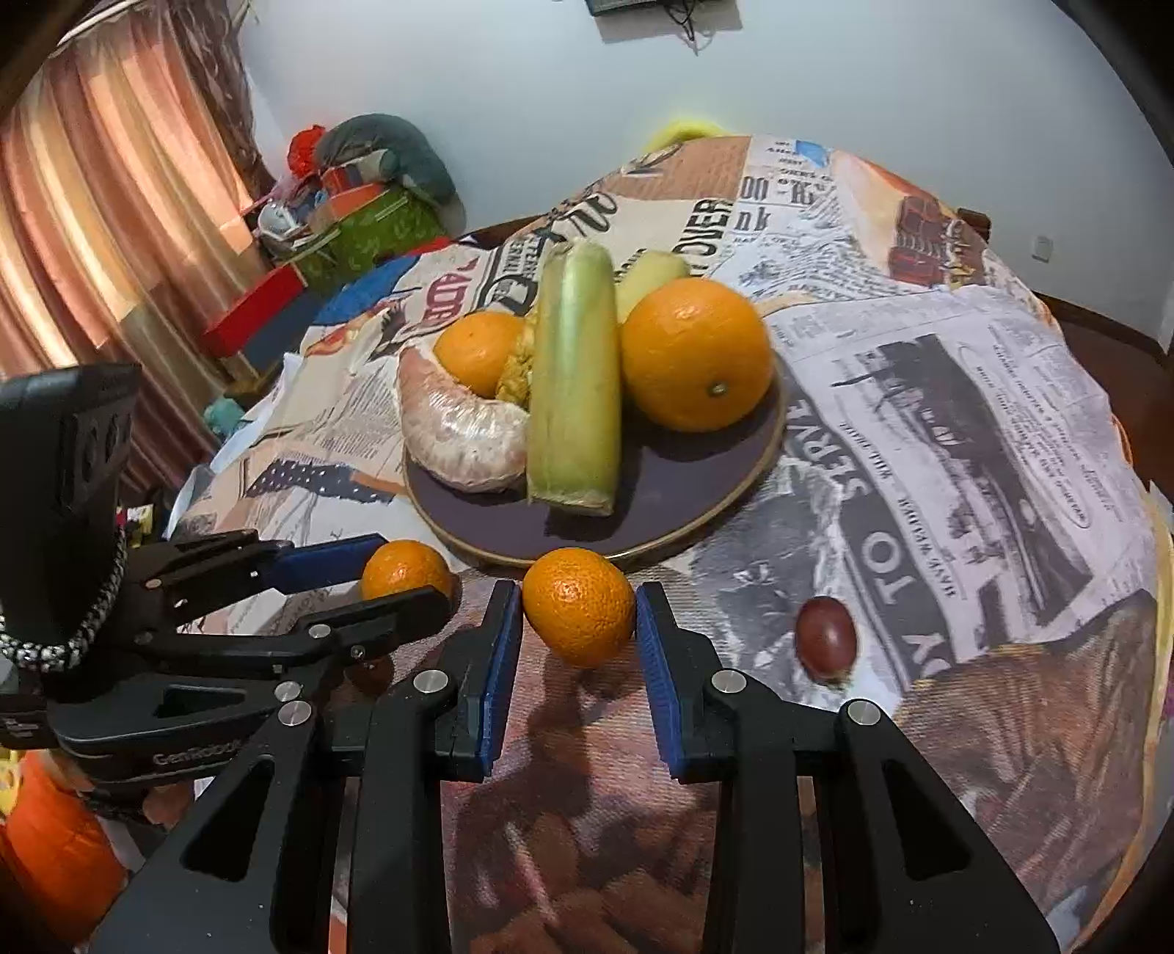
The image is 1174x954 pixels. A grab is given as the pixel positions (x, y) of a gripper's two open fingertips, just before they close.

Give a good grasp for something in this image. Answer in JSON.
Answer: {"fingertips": [[766, 658], [878, 625]]}

